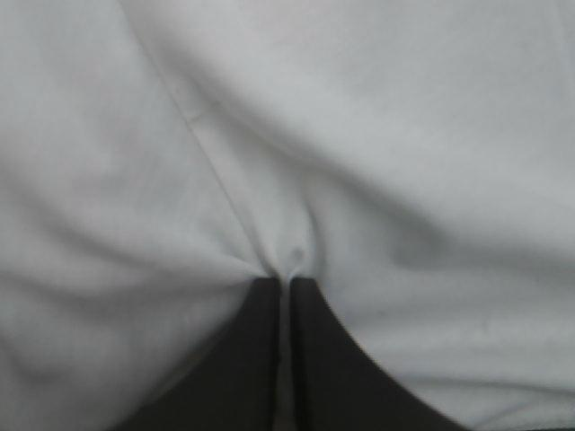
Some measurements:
**distance camera the spot at (14,178)
Use a full sentence.**
By my estimate, the spot at (14,178) is 112 millimeters from the camera.

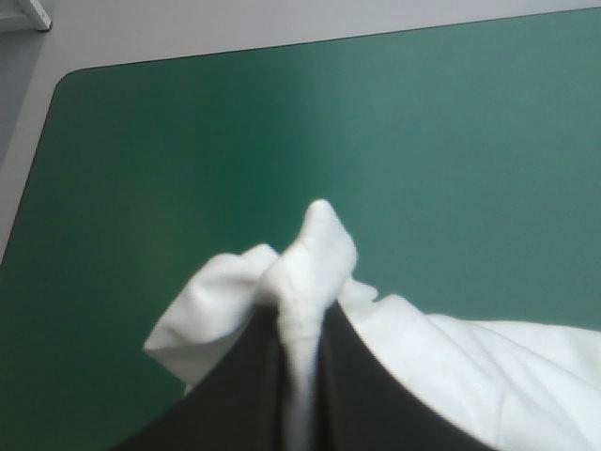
**distance camera the spot at (434,16)
Use a full sentence.**
By my estimate, the spot at (434,16) is 1765 millimeters from the camera.

